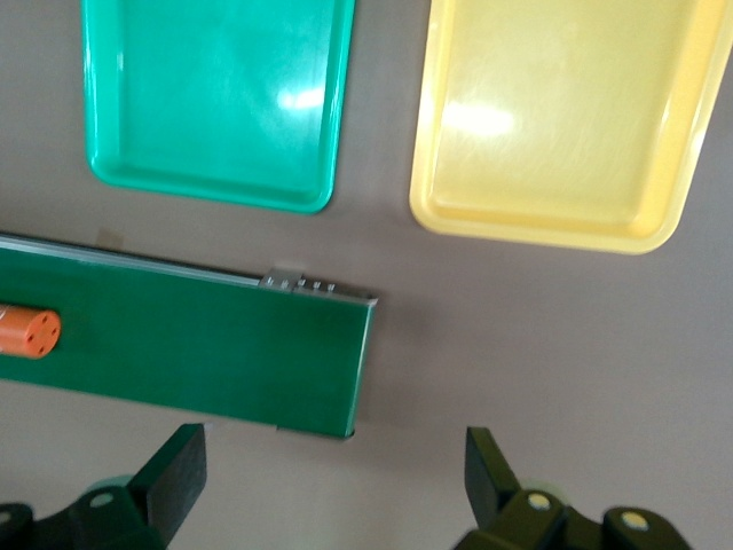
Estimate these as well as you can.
Question: Which of these two is further from the camera: pixel (284, 77), pixel (698, 389)?
Answer: Pixel (698, 389).

Question: Which of these two is further from the camera: pixel (86, 414), pixel (119, 378)?
Answer: Pixel (86, 414).

Question: How far from the camera would you say pixel (649, 144) is? No need to be exact. Write numbers in words.
Answer: Four hundred thirty-six millimetres.

Question: Report the depth value at pixel (400, 197). No need to be exact. Write numbers in words.
Answer: Four hundred sixty-five millimetres.

Question: Guess how far pixel (466, 78) is from the lens. No need to be exact. Write numbers in words.
Answer: Four hundred twenty-nine millimetres.

